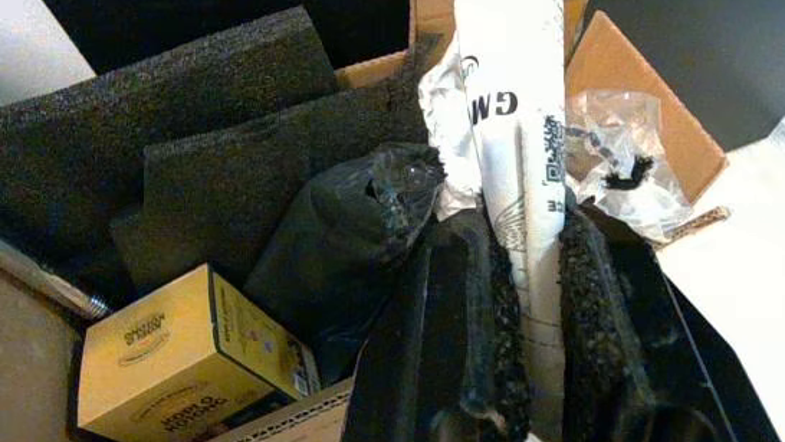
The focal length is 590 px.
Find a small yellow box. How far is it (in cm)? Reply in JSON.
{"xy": [186, 354], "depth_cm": 36.6}
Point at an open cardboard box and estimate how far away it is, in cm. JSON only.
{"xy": [631, 79], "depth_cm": 45.2}
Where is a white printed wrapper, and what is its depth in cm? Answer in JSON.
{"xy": [502, 79], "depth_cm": 8.6}
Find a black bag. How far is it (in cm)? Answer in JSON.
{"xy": [340, 246], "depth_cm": 41.6}
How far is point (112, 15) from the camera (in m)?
0.365
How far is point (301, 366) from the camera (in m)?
0.474
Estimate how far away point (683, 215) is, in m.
0.355
